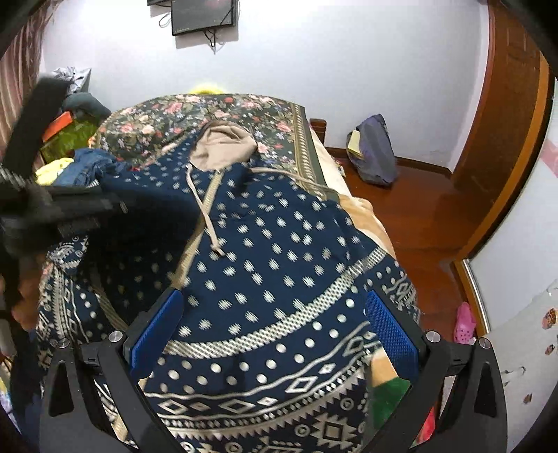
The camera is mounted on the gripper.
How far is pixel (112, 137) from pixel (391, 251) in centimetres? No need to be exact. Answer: 76
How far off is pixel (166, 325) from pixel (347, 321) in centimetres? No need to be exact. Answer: 17
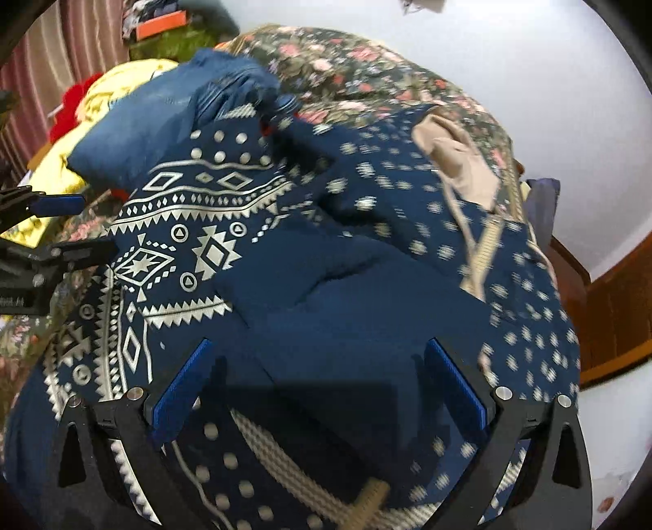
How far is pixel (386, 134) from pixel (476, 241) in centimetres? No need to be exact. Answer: 13
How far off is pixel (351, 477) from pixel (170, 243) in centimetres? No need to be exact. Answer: 17
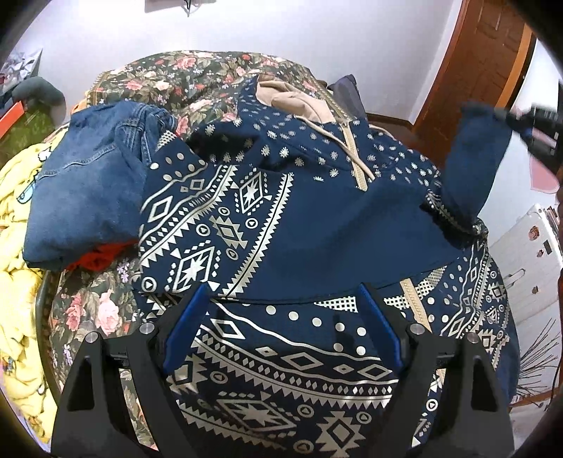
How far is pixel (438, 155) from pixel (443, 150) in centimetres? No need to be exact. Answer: 8
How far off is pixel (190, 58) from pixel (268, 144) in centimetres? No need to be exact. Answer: 49
